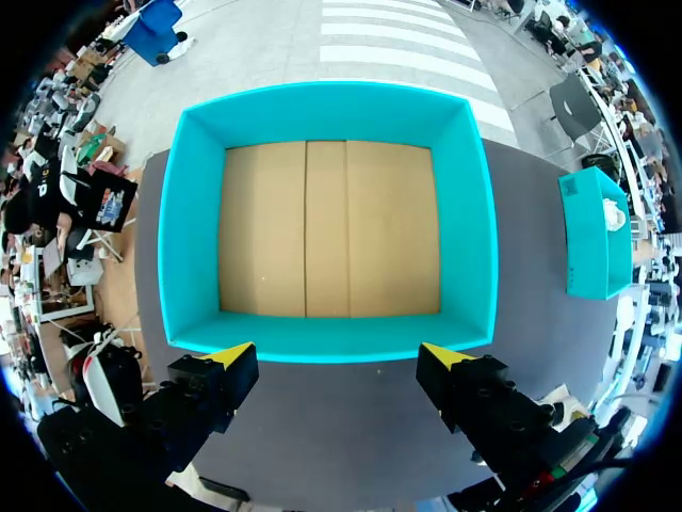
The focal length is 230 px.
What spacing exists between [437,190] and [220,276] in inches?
14.92

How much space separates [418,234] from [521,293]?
10.60 inches

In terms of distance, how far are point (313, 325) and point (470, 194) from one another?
0.26 meters

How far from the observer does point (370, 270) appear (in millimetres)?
333

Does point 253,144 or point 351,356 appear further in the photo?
point 253,144

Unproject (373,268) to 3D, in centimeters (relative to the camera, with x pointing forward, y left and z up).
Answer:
(33.3, -5.1, -1.0)

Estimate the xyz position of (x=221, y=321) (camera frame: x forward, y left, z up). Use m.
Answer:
(0.282, 0.168, -0.086)

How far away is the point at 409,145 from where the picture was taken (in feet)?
1.09

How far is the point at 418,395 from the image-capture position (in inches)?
13.40

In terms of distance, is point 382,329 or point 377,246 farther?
point 377,246

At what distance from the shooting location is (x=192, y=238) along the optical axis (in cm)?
25.8

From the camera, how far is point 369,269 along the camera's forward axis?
33.3cm

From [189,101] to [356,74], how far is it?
1152mm

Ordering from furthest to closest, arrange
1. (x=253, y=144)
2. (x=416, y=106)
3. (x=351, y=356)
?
1. (x=253, y=144)
2. (x=416, y=106)
3. (x=351, y=356)

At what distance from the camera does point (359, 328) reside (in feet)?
0.92

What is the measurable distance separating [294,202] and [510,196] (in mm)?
413

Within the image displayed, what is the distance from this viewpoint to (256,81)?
965 mm

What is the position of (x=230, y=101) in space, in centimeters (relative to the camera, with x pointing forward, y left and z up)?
(20.6, 13.6, 20.0)

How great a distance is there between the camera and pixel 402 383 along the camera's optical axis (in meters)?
0.34

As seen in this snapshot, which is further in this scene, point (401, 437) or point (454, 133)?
point (401, 437)

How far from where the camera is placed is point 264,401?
1.104ft

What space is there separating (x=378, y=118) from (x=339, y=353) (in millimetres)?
299

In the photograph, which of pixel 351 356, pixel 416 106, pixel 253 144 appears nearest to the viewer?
pixel 351 356
